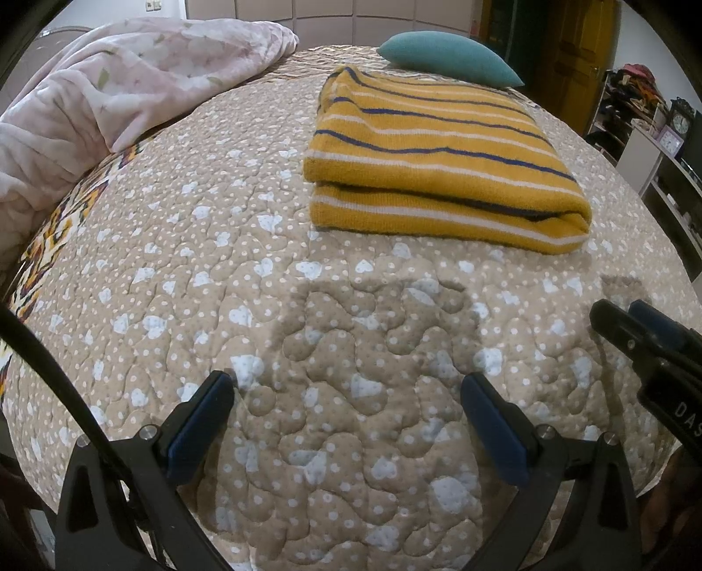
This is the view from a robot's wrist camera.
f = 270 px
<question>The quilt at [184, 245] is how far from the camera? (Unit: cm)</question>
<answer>15.7 cm</answer>
